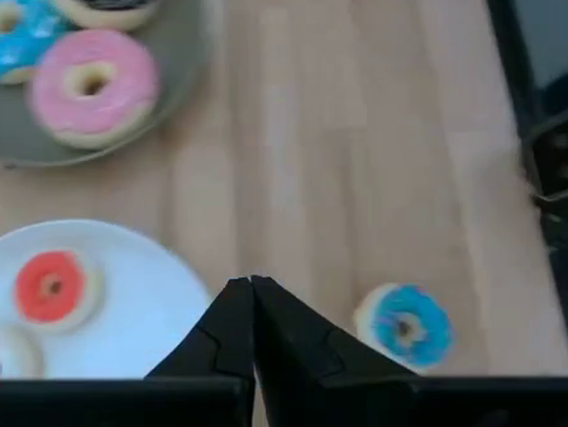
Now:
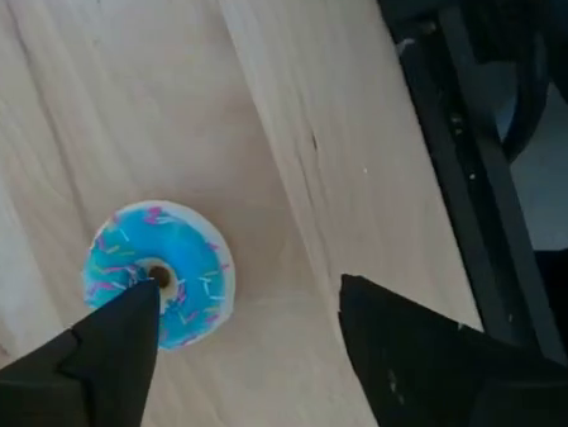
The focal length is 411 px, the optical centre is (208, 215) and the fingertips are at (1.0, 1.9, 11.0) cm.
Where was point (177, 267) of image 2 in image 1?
[427, 322]
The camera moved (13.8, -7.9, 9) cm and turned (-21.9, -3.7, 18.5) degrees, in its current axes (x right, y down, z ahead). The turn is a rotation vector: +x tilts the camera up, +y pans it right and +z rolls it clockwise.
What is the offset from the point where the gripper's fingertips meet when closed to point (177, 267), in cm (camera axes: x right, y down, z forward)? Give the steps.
Same point in image 1: (427, 322)
Lens distortion: small
Without the rotation = (427, 322) rotated by (21.9, 3.7, -18.5) degrees = (462, 83)
Parallax in x = 462 - 177 = 285 px
Pixels from centre = 462 - 208 = 254 px
Depth = (focal length * move right - pixels from centre * move ahead) / parallax = (411 * 13.8 - 254 * 9) / 285 = (5671.8 - 2286) / 285 = 3385.8 / 285 = 11.9 cm
Right of the camera = (x - centre x) * depth / focal length = (177 - 208) * 11.9 / 411 = -0.9 cm
Down from the camera = (y - centre y) * depth / focal length = (267 - 215) * 11.9 / 411 = 1.5 cm
From the fingertips = (right, down, depth) - fingertips = (-0.9, 1.5, 11.9) - (1.0, 1.9, 11.0) = (-1.9, -0.4, 0.9) cm
Between the fingers? maybe
